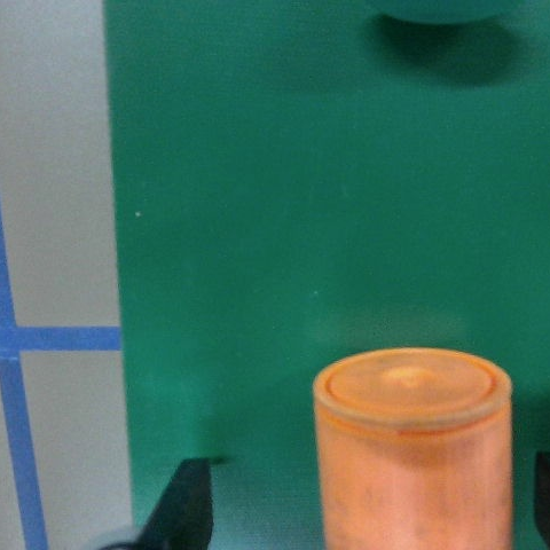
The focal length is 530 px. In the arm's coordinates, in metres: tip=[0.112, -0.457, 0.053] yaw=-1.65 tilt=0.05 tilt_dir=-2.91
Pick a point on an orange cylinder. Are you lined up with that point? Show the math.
Orange cylinder: pixel (411, 448)
Spot straight below the gripper: (369, 466)
Gap right in the picture ≈ 0.007 m
Gap up in the picture ≈ 0.023 m
Picture right, in the arm's axes = (cos(yaw), sin(yaw)) = (cos(-1.65), sin(-1.65)) = (-0.079, -0.997)
Picture up, in the arm's axes = (-sin(yaw), cos(yaw)) = (0.997, -0.079)
Move = gap right × picture right + gap up × picture up = 0.007 × (-0.079, -0.997) + 0.023 × (0.997, -0.079) = (0.022, -0.009) m
Target = tip + move = (0.112, -0.457) + (0.022, -0.009) = (0.134, -0.466) m
Length of the move = √(0.022² + (-0.009)²) = 0.024 m
Lined up (within 0.02 m)? 0.024 ≥ 0.02, so no
